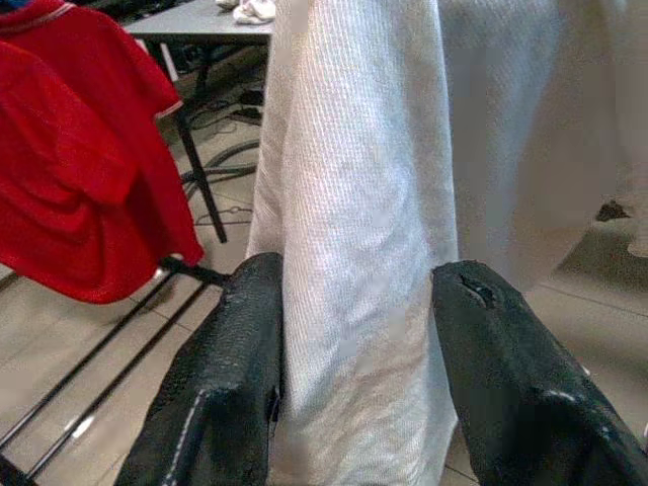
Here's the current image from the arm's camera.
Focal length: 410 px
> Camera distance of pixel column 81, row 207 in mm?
841 mm
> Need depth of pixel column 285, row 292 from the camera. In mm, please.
78 mm
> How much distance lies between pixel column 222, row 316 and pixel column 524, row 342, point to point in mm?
49 mm
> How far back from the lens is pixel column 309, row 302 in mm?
79 mm
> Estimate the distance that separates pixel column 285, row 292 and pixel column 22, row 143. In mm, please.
903 mm
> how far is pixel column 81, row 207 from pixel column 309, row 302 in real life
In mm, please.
915 mm
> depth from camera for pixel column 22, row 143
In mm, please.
762 mm
